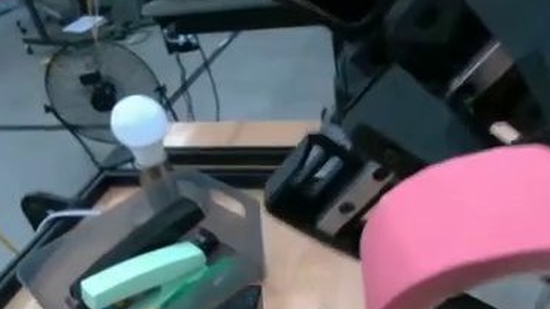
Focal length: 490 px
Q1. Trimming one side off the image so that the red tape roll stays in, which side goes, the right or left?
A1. left

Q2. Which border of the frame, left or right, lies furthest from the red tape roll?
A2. left

